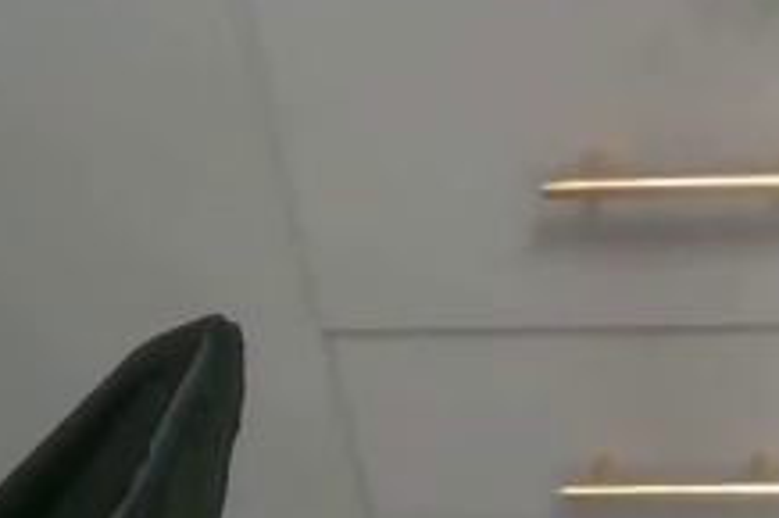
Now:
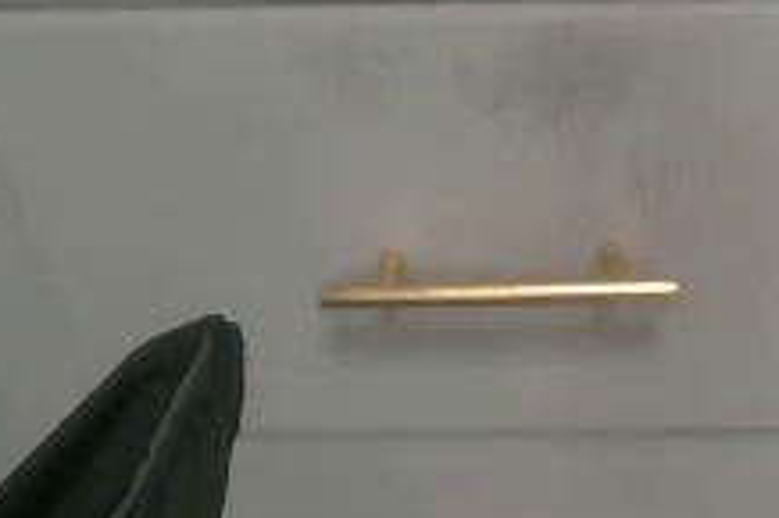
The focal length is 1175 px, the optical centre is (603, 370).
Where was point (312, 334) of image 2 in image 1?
[518, 228]
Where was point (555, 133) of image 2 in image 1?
[760, 40]
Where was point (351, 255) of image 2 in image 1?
[562, 156]
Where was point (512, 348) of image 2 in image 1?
[693, 247]
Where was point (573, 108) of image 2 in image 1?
out of view
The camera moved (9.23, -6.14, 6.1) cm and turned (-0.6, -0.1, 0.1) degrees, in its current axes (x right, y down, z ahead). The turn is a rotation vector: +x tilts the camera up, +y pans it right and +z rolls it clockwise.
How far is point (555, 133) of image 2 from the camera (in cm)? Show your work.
Same point in image 1: (760, 40)
Lens distortion: small
Without the rotation = (760, 40) rotated by (0.6, 0.1, -0.1) degrees = (762, 26)
Shift in x = 762 − 555 = 207 px
Pixels from centre = 762 − 603 = 159 px
Depth = (focal length × move right − pixels from centre × move ahead) / shift = (1175 × 9.23 − 159 × 6.1) / 207 = (10845.25 − 969.9) / 207 = 9875.35 / 207 = 47.7 cm
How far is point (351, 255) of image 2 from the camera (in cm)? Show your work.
Same point in image 1: (562, 156)
Lens distortion: small
Without the rotation = (562, 156) rotated by (0.6, 0.1, -0.1) degrees = (564, 143)
Shift in x = 564 − 351 = 213 px
Pixels from centre = 564 − 603 = -39 px
Depth = (focal length × move right − pixels from centre × move ahead) / shift = (1175 × 9.23 − (-39) × 6.1) / 213 = (10845.25 − (-237.9)) / 213 = 11083.15 / 213 = 52.0 cm
